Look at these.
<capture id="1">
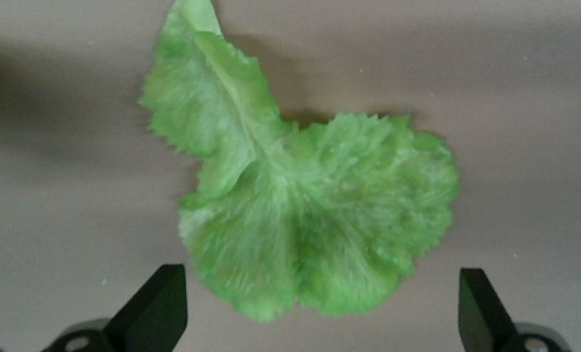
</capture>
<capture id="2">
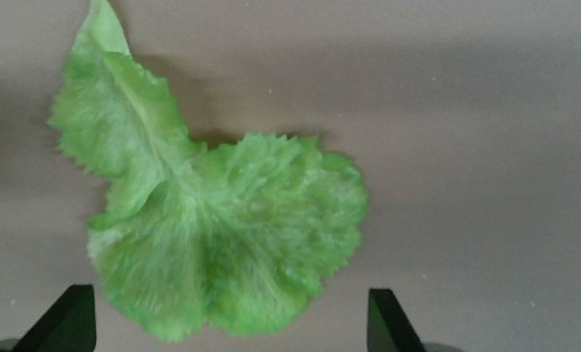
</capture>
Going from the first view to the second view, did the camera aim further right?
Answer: yes
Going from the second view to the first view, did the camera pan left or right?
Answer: left
